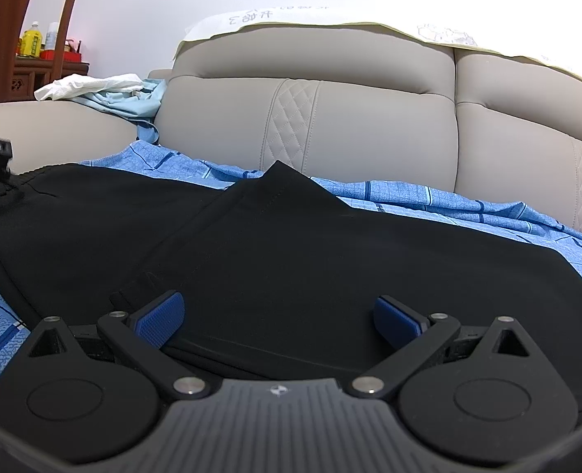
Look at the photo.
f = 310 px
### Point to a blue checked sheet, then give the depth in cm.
(448, 208), 44.9 cm

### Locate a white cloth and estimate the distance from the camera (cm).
(90, 83), 52.5 cm

